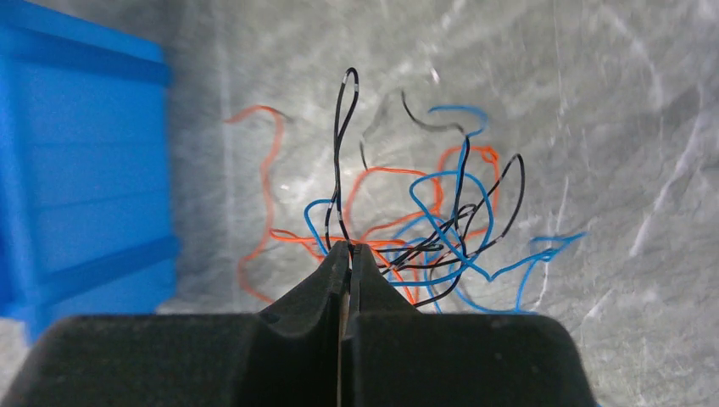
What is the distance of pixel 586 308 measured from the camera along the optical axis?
0.223 metres

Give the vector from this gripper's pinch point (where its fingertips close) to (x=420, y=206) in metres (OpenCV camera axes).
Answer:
(0.041, -0.016, 0.094)

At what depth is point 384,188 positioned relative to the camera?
24.9 centimetres

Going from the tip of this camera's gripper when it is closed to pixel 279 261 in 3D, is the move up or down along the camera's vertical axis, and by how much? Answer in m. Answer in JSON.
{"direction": "down", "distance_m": 0.027}

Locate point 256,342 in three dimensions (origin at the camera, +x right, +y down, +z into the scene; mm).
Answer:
(-10, 13, 35)

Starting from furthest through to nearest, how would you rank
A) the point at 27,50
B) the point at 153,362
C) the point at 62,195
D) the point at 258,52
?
the point at 258,52 > the point at 62,195 > the point at 27,50 > the point at 153,362

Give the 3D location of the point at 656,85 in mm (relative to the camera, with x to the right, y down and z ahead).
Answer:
(155, -62, 194)

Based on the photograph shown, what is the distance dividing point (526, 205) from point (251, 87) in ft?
0.672

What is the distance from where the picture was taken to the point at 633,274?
0.212m

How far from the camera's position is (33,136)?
19.9 cm

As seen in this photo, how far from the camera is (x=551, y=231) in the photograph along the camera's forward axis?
22.2cm

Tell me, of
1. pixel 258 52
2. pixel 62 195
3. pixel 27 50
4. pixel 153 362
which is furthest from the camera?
pixel 258 52

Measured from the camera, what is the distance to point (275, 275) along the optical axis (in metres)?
0.287

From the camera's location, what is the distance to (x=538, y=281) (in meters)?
0.229

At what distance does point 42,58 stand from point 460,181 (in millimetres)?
249

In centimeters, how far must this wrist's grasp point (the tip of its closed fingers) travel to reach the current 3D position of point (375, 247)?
11.0

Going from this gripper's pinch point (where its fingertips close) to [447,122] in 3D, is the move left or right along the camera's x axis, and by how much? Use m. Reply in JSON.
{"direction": "right", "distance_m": 0.056}

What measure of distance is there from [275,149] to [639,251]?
24.0cm

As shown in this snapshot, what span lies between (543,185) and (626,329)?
10.0cm

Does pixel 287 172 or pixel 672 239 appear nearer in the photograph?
pixel 672 239

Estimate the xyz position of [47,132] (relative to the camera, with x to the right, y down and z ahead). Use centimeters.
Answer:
(-18.1, -3.9, 20.6)

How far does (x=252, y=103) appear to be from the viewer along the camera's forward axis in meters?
0.268

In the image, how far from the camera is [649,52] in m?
0.193

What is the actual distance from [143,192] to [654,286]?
0.345m

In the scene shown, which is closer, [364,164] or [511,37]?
[511,37]

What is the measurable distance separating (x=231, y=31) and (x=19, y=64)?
123 mm
